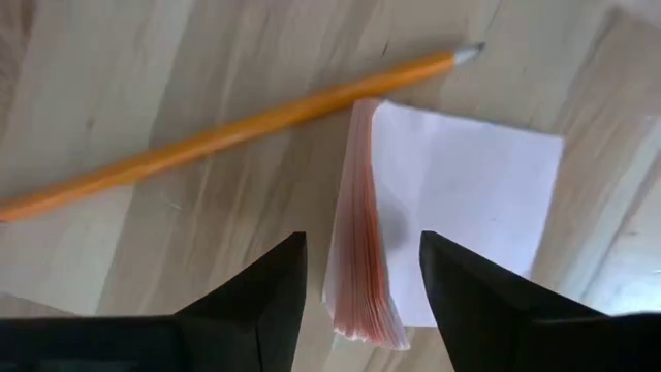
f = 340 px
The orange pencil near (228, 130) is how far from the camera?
112 mm
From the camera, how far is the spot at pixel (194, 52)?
108 mm
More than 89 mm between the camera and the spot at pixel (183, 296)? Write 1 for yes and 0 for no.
1
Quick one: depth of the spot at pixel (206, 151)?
112 mm
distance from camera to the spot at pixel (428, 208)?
122 mm
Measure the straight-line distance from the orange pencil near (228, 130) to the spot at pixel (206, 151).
10 mm
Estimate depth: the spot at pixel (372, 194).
115 mm
